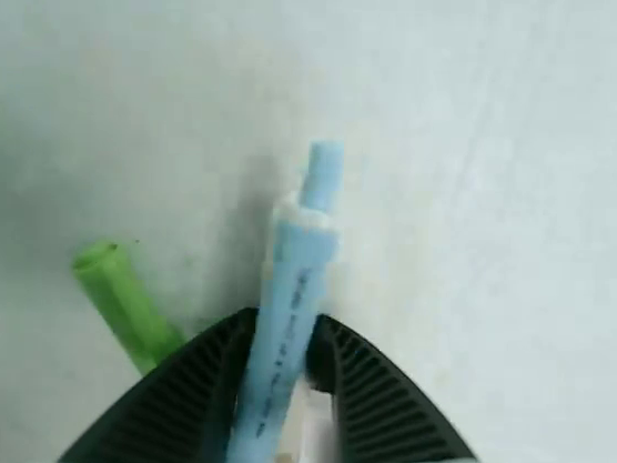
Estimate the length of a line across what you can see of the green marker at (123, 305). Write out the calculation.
True span ≈ 1.2 cm
Opposite edges: (105, 318), (146, 290)
Apparent span = √((146 − 105)² + (318 − 290)²) = 50 px
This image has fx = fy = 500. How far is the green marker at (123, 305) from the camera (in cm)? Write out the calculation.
Distance from the camera = focal length × true span / apparent span = 500 × 1.2 / 50 = 12.0 cm
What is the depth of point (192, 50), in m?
0.105
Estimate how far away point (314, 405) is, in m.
0.148
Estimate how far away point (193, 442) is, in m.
0.090
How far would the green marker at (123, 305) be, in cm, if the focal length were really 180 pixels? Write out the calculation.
Distance from the camera = focal length × true span / apparent span = 180 × 1.2 / 50 = 4.3 cm
